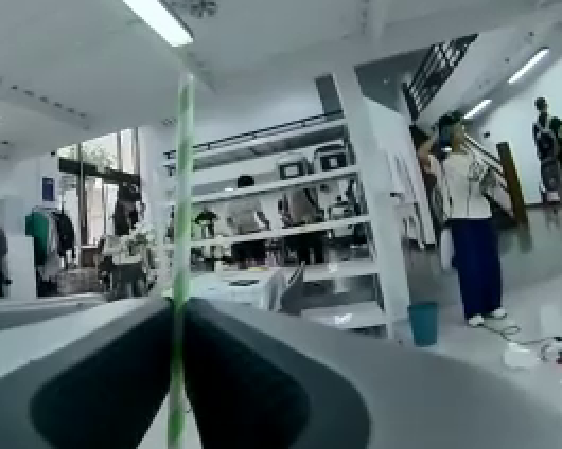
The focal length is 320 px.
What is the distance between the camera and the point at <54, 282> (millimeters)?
3993
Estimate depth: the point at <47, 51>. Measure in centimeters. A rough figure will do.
187
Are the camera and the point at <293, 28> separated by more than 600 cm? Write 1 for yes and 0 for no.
0
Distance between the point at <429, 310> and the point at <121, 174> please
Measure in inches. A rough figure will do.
186
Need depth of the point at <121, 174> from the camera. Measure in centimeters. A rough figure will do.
490
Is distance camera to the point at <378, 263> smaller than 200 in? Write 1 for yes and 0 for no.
1
